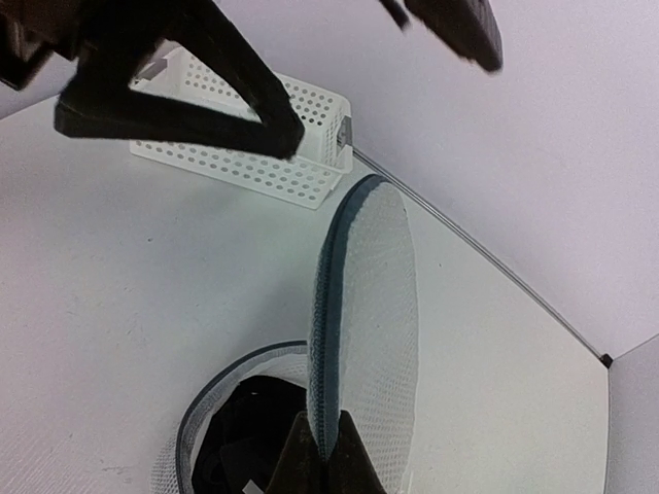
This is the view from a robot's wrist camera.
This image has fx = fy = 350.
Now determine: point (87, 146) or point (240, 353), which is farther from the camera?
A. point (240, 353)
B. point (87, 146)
B. point (87, 146)
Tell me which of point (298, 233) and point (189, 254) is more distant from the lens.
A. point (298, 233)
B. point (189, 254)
A. point (298, 233)
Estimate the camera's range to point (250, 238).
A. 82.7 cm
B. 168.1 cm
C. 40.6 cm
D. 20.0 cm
C. 40.6 cm
